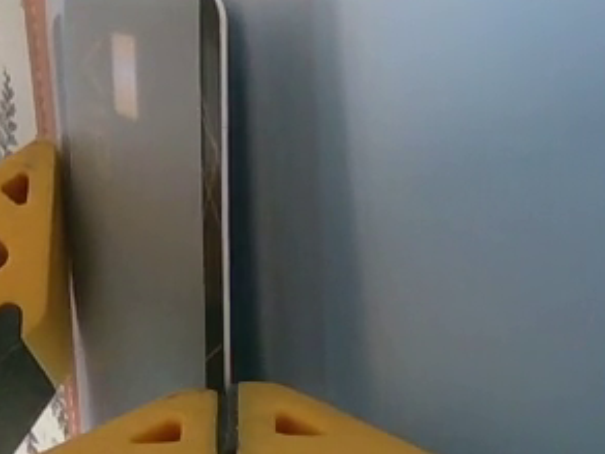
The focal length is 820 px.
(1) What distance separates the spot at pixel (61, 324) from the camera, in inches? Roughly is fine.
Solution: 5 inches
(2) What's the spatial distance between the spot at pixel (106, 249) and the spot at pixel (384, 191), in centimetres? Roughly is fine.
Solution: 5 centimetres
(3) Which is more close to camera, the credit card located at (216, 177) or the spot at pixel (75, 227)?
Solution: The credit card located at (216, 177)
